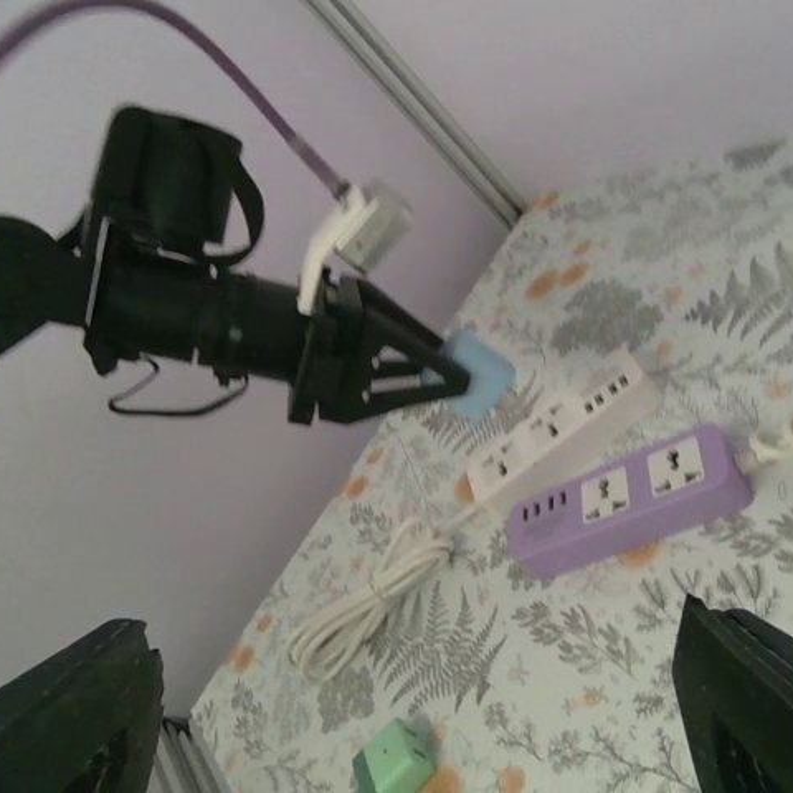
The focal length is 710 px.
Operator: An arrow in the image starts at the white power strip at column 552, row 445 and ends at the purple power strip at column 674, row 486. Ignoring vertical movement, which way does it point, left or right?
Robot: Right
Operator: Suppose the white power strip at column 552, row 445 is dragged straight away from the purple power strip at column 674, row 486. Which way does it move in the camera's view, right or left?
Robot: Left
